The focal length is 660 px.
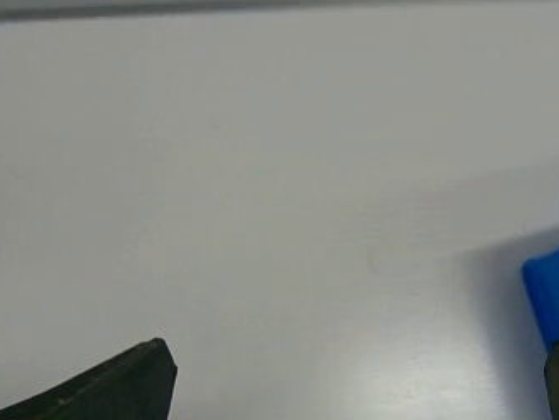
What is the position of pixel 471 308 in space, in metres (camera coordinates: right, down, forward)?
(0.122, 0.063, 0.403)

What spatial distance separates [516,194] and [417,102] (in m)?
0.091

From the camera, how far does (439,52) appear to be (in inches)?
17.91

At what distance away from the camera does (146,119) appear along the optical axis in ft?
1.402

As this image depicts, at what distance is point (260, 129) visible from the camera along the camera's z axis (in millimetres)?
430

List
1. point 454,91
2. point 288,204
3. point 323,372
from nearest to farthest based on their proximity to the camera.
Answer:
point 323,372 → point 288,204 → point 454,91

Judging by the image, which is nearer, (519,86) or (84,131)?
(84,131)

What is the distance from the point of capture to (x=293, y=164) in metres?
0.425

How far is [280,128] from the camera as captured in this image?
0.431m

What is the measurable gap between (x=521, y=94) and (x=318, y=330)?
22.0cm

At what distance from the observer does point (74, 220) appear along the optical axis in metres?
0.407

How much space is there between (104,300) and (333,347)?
13.5cm

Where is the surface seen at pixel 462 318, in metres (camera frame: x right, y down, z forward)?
(0.116, 0.069, 0.401)

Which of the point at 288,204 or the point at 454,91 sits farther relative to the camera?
the point at 454,91

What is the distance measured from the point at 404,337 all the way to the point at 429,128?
142mm

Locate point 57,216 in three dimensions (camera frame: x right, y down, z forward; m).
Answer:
(-0.127, 0.005, 0.407)

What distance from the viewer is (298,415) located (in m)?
0.379

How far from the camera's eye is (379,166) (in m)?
0.428

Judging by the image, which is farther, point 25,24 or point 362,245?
point 25,24

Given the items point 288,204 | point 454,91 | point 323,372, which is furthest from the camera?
point 454,91

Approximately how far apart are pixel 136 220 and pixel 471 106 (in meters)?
0.232

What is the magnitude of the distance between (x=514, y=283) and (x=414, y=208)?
0.270 ft

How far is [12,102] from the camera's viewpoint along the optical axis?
425mm
